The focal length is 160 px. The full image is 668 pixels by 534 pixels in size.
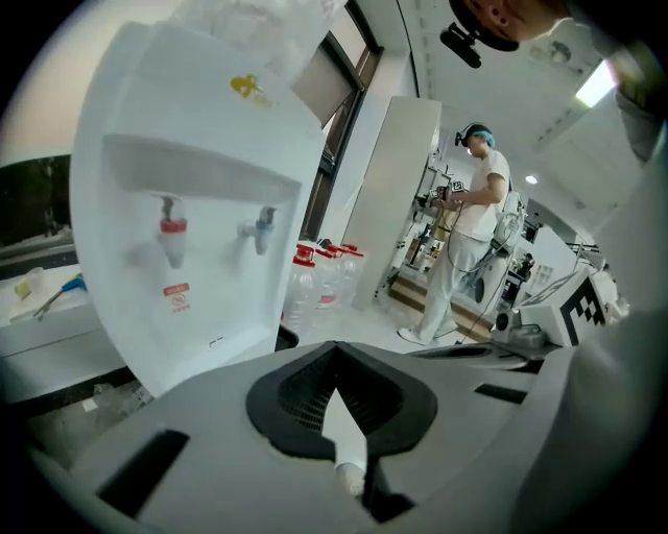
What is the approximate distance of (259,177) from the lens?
0.174m

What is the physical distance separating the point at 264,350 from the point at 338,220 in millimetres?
1167

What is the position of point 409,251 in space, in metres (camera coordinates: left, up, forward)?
(-1.331, 0.210, 2.573)

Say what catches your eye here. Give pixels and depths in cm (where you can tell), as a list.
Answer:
- blue tap (261,225): 19.5 cm
- red tap (172,227)
- white cabinet door (204,335): 21.6 cm

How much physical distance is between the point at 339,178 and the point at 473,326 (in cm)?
236.4

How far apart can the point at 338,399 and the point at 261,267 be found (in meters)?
0.708

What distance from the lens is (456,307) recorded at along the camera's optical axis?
5.545 feet

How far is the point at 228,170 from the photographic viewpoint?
13.7 cm

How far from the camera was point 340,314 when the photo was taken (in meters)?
1.217

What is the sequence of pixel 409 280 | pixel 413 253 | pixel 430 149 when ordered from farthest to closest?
pixel 413 253
pixel 409 280
pixel 430 149

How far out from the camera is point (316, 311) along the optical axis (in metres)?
0.941

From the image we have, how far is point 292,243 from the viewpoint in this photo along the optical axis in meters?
0.290

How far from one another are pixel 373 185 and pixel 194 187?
124.7 centimetres

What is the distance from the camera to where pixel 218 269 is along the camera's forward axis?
0.206 meters

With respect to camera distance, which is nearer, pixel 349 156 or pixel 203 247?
pixel 203 247

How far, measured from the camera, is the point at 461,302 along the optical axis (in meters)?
1.742

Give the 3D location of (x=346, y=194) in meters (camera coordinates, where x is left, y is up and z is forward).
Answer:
(-0.109, 0.588, 1.262)

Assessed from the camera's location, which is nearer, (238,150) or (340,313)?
(238,150)
